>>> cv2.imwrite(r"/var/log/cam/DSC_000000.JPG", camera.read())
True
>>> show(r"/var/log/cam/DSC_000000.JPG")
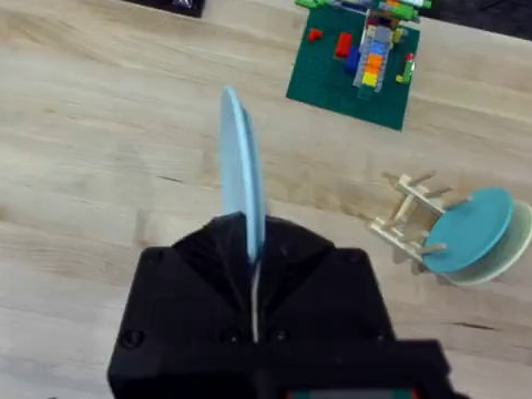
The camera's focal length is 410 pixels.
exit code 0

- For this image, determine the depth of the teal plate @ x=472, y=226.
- 445 mm
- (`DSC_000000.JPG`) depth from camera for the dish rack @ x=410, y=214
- 520 mm
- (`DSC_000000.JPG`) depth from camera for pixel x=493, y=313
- 504 mm
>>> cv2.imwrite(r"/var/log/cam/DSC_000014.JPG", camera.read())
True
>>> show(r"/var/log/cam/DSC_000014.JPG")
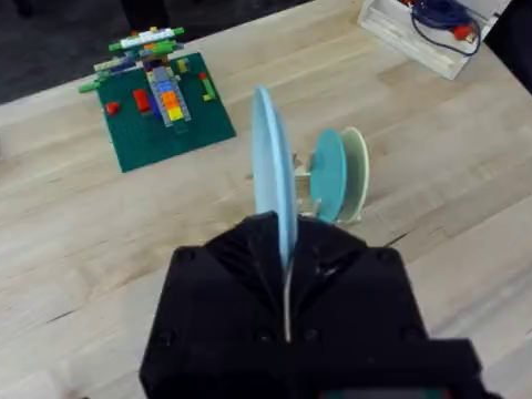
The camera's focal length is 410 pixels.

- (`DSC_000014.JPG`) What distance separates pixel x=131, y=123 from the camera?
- 568 mm
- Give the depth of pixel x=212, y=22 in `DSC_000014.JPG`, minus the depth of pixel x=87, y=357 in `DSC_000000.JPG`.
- 1394 mm
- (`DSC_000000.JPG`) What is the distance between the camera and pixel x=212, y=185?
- 498 mm
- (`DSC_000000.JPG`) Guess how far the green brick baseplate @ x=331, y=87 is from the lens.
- 546 mm
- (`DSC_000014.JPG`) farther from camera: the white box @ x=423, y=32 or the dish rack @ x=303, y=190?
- the white box
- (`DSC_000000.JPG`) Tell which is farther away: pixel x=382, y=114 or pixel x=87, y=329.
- pixel x=382, y=114
